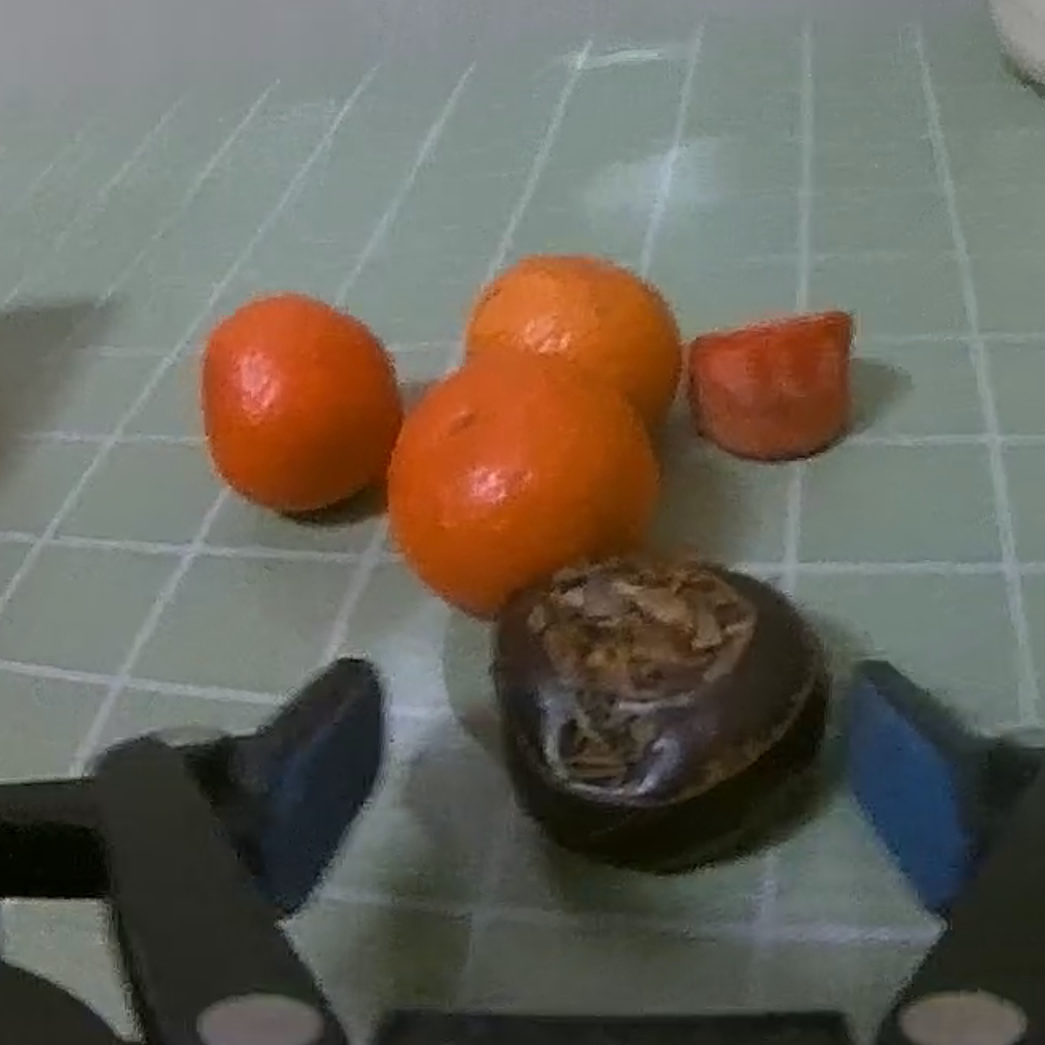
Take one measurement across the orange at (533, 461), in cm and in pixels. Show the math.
Real span ≈ 4.1 cm
Opposite edges: (391, 528), (635, 413)
Apparent span = √((635 − 391)² + (528 − 413)²) = 270 px
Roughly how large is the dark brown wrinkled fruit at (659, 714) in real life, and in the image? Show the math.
Real span ≈ 4.1 cm
Opposite edges: (501, 714), (824, 714)
Apparent span = 824 − 501 = 323 px
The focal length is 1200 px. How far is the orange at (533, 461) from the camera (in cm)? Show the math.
Distance from the camera = focal length × real span / apparent span = 1200 × 4.1 / 270 = 18.2 cm
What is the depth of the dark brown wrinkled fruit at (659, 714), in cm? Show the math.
Distance from the camera = focal length × real span / apparent span = 1200 × 4.1 / 323 = 15.2 cm
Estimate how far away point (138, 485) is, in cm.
23.3
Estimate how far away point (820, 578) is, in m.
0.191
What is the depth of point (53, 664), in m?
0.193
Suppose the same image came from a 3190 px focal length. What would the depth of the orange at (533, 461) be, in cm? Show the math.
Distance from the camera = focal length × real span / apparent span = 3190 × 4.1 / 270 = 48.4 cm
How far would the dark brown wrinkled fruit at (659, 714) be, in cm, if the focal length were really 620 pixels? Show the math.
Distance from the camera = focal length × real span / apparent span = 620 × 4.1 / 323 = 7.9 cm
